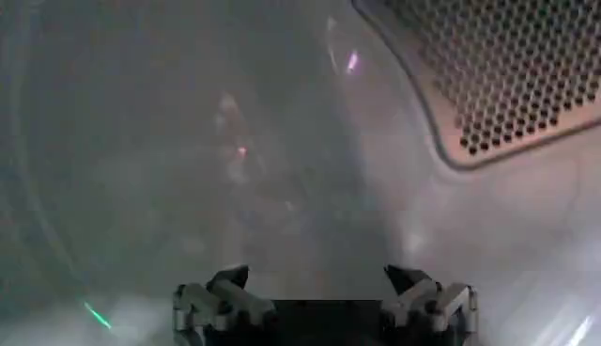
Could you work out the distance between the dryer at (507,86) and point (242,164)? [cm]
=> 15.8 cm
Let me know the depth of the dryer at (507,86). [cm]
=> 17.6 cm
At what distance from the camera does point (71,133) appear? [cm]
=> 16.4 cm
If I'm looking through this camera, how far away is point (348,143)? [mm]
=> 178 mm
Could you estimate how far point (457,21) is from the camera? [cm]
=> 16.8 cm
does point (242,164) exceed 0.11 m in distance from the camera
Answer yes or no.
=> Yes
